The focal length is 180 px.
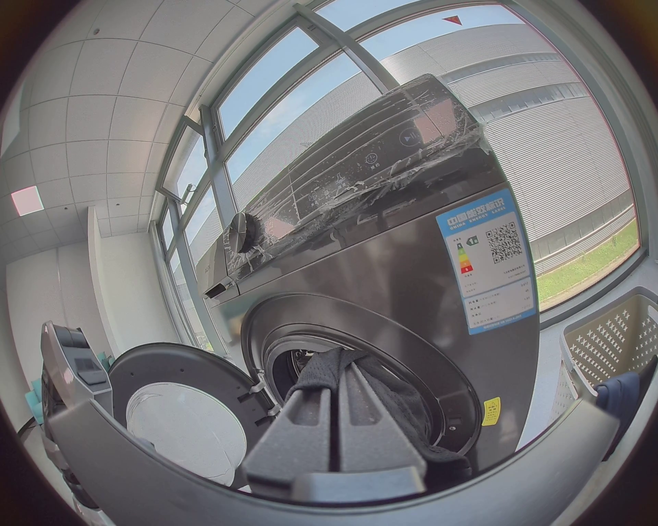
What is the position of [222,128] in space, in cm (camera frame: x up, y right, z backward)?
(142.3, -113.4, -143.1)

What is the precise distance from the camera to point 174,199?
219.6 cm

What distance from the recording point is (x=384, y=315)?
0.171 metres

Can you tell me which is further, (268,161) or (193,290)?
(193,290)

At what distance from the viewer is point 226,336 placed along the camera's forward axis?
1.285ft

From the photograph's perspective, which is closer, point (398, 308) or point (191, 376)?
point (398, 308)

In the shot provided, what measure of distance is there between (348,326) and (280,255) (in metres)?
0.119

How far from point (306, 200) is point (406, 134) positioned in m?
0.114

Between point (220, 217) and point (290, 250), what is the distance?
154.0 cm

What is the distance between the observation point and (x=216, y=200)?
55.05 inches

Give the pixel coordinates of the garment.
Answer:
[391,397]

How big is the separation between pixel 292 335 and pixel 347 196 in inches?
8.32

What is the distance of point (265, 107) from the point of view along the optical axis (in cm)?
110.3

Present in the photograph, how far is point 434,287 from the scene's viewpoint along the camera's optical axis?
13.9 centimetres

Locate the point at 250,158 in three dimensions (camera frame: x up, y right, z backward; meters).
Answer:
(0.898, -0.682, -1.313)

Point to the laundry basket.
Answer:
(610, 342)

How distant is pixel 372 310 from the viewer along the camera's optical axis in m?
0.175

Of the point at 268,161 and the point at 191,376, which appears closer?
the point at 191,376

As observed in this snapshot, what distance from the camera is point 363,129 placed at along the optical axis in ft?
0.463
